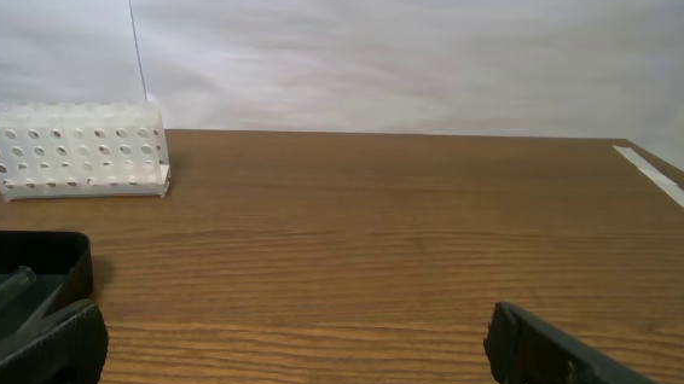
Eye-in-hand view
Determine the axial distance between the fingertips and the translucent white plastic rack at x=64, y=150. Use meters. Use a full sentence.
The approach-axis offset between the TCP and the translucent white plastic rack is 0.299 m.
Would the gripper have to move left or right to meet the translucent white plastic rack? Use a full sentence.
Aligning the TCP with the translucent white plastic rack requires a shift to the left.
